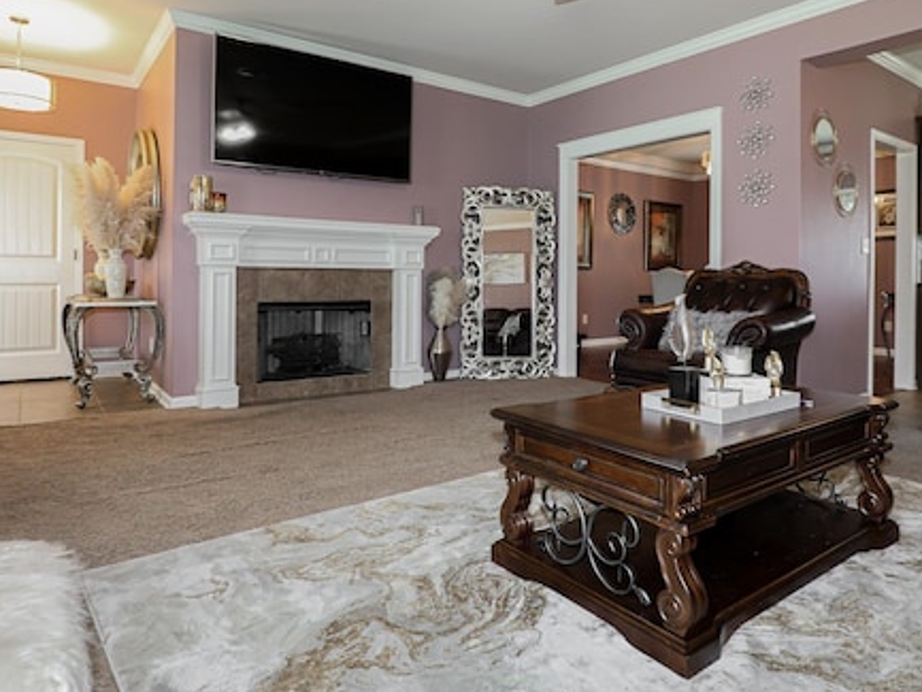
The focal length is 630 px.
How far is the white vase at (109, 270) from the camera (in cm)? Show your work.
Opposite edges: (111, 248), (111, 299)
Actual size ≈ 35.7 cm
Size in the image = 299 - 248 = 51 px
Depth = focal length × actual size / size in the image = 630 × 35.7 / 51 = 441.0 cm
